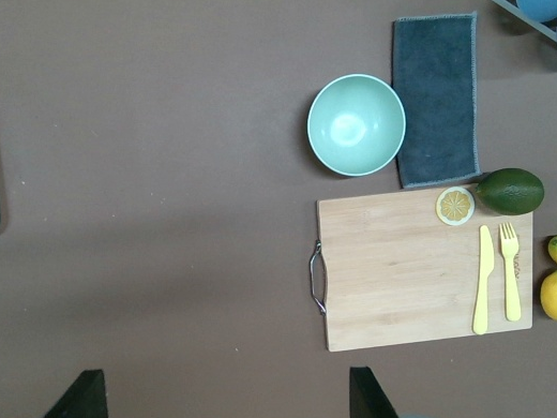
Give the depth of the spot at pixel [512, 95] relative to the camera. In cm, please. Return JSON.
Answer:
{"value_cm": 63}
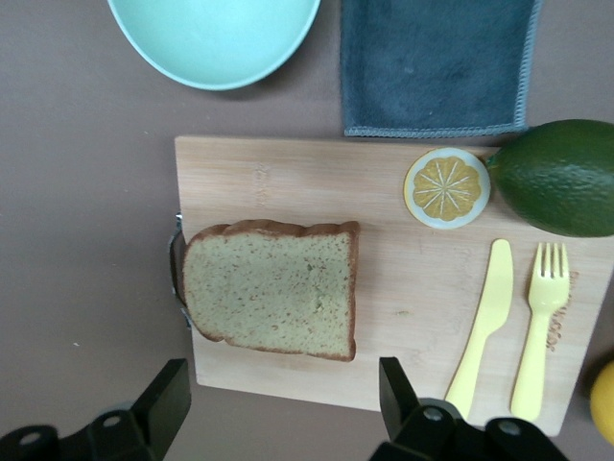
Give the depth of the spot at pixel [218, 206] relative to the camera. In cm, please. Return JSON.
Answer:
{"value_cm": 30}
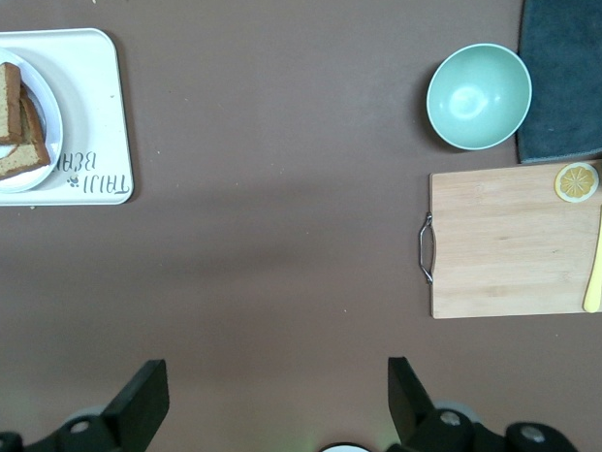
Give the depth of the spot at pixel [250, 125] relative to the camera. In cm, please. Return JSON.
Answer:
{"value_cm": 57}
